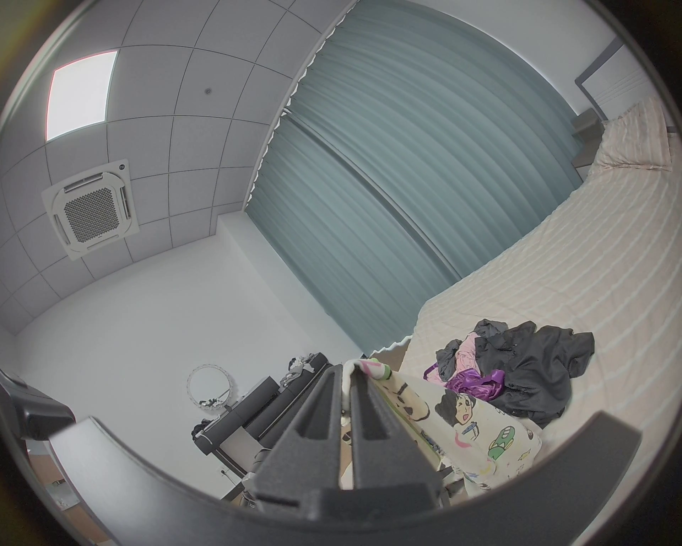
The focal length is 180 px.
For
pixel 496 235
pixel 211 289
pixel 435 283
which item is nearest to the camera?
pixel 496 235

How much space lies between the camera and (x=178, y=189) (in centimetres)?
151.5

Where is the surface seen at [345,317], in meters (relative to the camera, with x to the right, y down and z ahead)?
(0.066, 0.567, 2.330)

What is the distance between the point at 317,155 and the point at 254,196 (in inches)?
50.20

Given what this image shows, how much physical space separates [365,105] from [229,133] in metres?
1.422

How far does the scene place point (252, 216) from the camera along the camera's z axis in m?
2.605

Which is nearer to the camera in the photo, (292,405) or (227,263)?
(292,405)

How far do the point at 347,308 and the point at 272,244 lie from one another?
141.0cm

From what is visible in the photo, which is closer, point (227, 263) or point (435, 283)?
point (435, 283)

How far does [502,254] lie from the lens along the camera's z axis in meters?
0.925

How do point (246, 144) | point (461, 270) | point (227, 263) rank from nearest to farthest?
point (461, 270) < point (246, 144) < point (227, 263)

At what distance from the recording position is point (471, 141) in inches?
38.70

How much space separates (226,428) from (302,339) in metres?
1.311

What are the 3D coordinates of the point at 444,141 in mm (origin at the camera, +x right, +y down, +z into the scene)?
(781, -989, 1088)

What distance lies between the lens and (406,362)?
892 mm

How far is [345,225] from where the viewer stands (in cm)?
183.6

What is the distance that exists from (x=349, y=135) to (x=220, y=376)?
278.1 centimetres

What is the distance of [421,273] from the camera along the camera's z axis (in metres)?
1.601

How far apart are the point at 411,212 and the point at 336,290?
4.093ft

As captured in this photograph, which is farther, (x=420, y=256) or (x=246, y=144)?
(x=246, y=144)

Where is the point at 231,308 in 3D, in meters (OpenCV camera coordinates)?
(-1.421, 0.451, 2.170)

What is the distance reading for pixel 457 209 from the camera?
4.061 feet

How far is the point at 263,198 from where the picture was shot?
7.666 ft
